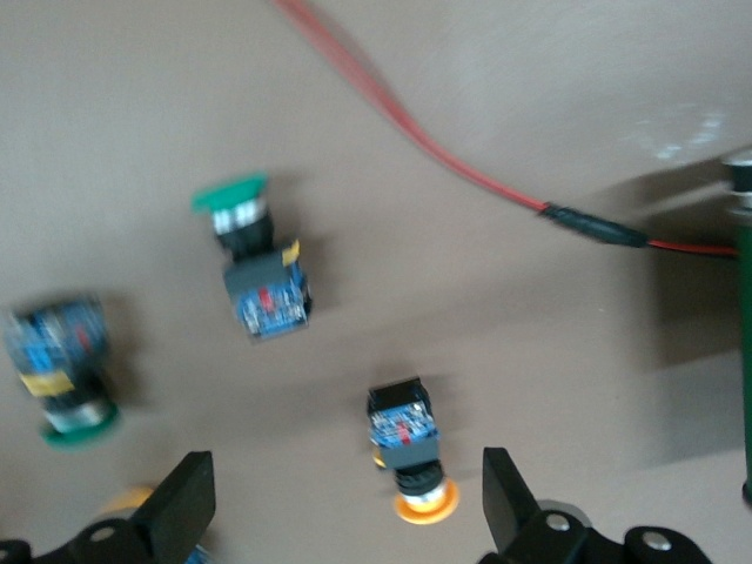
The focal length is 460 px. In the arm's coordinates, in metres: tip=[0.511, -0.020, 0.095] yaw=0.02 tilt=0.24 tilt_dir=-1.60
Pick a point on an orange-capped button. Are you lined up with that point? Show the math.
Orange-capped button: at (405, 454)
Spot straight below the gripper: (363, 336)
Offset right in the image ≈ 0.023 m
Offset up in the image ≈ -0.059 m
Image right, in the arm's axes = (cos(yaw), sin(yaw)) = (cos(0.02), sin(0.02)) = (1.000, 0.020)
Image up, in the arm's axes = (-sin(yaw), cos(yaw)) = (-0.020, 1.000)
Move = offset right * image right + offset up * image up = 0.023 * (1.000, 0.020) + (-0.059) * (-0.020, 1.000) = (0.024, -0.059) m
Target = tip + move = (0.511, -0.020) + (0.024, -0.059) = (0.535, -0.079) m
Length of the move = sqrt(0.024^2 + (-0.059)^2) = 0.064 m
Lined up (within 0.02 m)? 0.064 >= 0.02, so no
